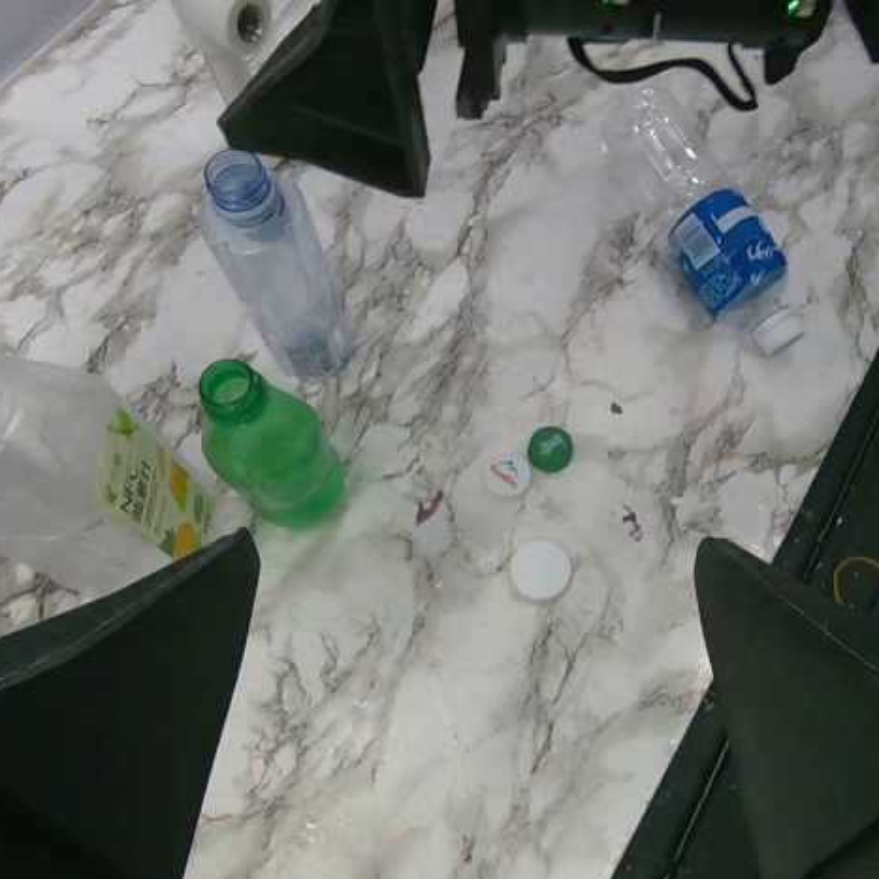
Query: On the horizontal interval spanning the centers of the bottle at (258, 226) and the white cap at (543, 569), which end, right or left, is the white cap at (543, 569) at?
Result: right
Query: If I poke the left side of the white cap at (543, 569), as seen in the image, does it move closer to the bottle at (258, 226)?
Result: no
